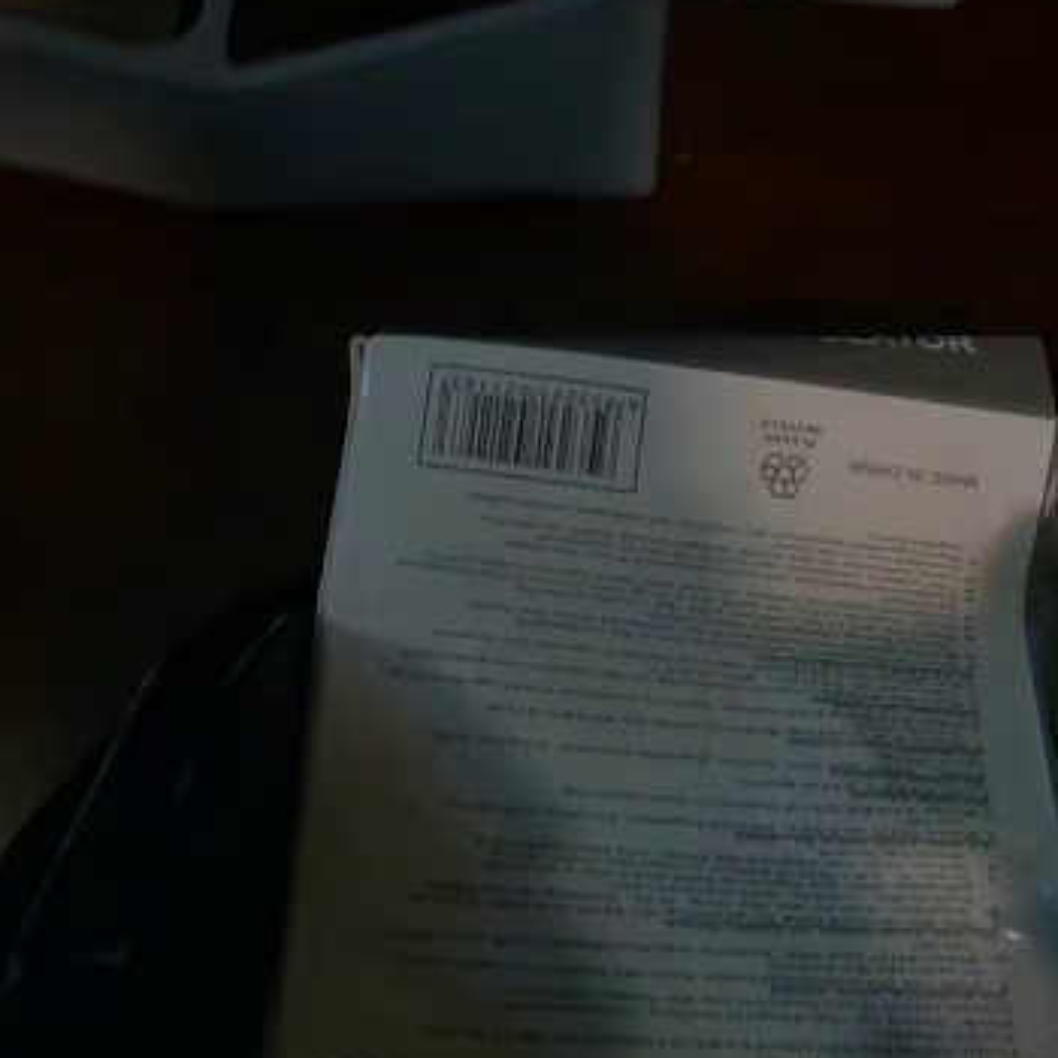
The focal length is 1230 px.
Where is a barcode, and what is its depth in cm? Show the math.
Pixel: (572, 430)
Edges: (428, 413), (638, 441)
Span in the image = sqrt((638 - 428)^2 + (441 - 413)^2) = 212 px
True span: about 1.8 cm
Depth = focal length * true span / span in the image = 1230 * 1.8 / 212 = 10.4 cm
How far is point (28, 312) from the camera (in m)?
0.13
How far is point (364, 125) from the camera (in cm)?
12.6
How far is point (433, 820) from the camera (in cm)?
9.1
